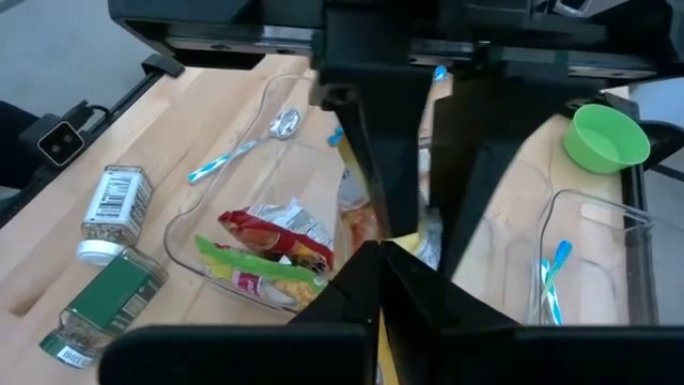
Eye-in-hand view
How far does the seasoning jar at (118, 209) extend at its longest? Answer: roughly 8.6 centimeters
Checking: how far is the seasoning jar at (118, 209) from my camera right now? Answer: roughly 36.3 centimeters
